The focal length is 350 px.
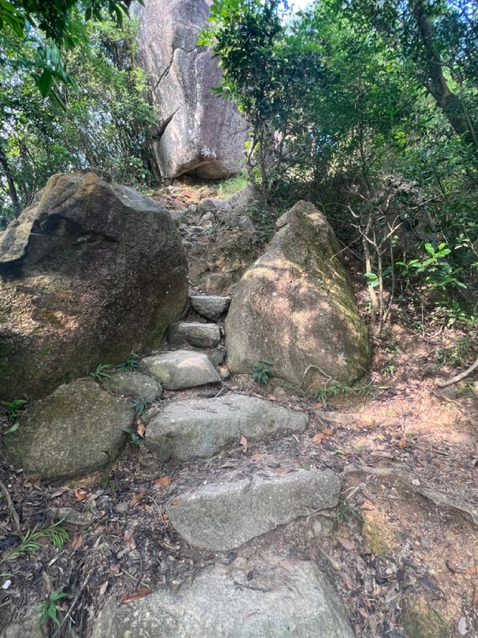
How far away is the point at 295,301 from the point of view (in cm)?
406

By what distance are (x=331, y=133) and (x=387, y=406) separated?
3676 millimetres

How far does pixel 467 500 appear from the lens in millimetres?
2427

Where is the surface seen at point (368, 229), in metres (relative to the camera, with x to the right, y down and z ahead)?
(1.65, -1.12, 4.56)

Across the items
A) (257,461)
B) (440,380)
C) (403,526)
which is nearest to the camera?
(403,526)

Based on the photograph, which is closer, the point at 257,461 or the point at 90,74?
the point at 257,461

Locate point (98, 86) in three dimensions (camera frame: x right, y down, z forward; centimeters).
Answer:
(-309, -511, 799)

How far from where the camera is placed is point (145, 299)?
373cm

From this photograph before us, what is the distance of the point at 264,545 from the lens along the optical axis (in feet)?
7.36

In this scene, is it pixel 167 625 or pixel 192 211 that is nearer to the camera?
pixel 167 625

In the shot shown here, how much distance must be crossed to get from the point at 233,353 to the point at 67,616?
253 cm

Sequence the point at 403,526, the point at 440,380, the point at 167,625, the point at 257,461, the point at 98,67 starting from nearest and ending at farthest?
1. the point at 167,625
2. the point at 403,526
3. the point at 257,461
4. the point at 440,380
5. the point at 98,67

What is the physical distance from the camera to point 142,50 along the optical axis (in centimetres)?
1112

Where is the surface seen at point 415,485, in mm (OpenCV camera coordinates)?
(1257, 1193, 2498)

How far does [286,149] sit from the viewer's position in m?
5.97

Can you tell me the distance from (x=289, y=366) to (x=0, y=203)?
5.64 m

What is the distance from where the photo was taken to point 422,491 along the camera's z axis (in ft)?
8.08

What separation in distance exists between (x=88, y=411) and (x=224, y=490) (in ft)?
4.35

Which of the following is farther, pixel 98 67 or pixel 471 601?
pixel 98 67

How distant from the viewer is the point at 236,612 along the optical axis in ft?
6.15

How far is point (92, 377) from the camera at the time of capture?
3.22 meters

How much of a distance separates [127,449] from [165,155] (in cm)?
988

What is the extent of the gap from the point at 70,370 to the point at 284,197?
15.0 feet
